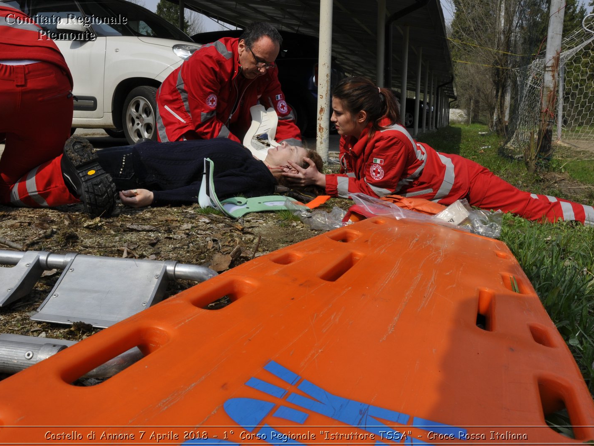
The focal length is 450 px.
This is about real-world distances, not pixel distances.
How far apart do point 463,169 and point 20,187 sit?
2916 millimetres

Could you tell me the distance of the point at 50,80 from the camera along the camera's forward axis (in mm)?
2483

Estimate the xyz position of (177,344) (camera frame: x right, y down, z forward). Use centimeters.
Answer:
(-25, 26, 95)

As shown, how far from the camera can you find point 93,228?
7.95ft

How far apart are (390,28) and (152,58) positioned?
5869 mm

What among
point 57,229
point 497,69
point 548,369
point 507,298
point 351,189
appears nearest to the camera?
point 548,369

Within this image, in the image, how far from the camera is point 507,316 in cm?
124

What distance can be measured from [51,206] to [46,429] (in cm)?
227

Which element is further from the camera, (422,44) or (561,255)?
(422,44)

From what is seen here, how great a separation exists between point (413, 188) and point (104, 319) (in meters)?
2.40

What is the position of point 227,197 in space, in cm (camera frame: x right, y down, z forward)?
(-49, -18, 313)

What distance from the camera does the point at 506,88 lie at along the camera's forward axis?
18.5 metres

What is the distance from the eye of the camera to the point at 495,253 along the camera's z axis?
77.7 inches

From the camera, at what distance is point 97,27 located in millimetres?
5097

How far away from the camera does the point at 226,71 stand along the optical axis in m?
3.58

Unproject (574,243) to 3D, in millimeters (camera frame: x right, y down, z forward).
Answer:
(1578, 117, 2613)

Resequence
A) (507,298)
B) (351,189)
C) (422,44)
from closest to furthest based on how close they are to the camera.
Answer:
(507,298)
(351,189)
(422,44)

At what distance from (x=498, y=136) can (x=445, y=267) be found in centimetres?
1703

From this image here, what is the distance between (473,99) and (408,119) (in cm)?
2589

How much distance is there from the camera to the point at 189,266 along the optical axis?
1.54m

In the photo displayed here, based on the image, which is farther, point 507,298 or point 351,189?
point 351,189

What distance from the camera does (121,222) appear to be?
2569 mm

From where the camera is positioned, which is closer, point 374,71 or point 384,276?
point 384,276
